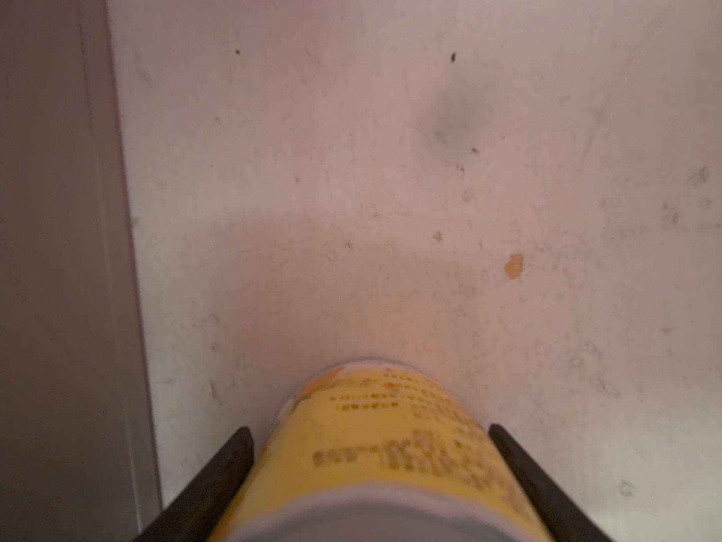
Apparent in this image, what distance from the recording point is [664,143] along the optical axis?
0.096 meters

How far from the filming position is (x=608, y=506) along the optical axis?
9.9cm

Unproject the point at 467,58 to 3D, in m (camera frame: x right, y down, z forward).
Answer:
(0.035, -0.066, 0.099)

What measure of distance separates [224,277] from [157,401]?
4.8 cm

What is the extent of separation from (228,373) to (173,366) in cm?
2.0

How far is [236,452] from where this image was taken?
0.082 m

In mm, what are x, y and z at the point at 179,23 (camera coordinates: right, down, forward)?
(-63, -81, 106)

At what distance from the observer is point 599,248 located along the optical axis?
9.8 centimetres

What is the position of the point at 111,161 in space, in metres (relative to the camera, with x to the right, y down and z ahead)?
(-0.085, -0.035, 0.103)

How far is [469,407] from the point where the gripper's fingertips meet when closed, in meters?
0.038

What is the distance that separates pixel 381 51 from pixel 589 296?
0.103m

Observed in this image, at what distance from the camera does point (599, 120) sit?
9.7 cm

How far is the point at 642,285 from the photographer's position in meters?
0.097

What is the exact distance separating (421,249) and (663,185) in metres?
0.079

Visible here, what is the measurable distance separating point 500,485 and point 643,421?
0.073m

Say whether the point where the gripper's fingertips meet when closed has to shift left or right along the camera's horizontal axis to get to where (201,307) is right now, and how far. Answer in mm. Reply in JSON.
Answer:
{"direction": "left", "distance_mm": 56}

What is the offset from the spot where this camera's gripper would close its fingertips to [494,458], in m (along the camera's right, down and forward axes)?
(0.032, -0.008, -0.022)

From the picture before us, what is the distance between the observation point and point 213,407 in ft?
0.353

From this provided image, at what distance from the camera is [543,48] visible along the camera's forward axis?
98 millimetres

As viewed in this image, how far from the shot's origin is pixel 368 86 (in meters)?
0.102

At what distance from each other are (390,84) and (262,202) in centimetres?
5.7

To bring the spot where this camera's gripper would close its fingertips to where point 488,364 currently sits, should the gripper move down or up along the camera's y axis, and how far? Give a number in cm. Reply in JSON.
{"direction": "up", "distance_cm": 2.1}
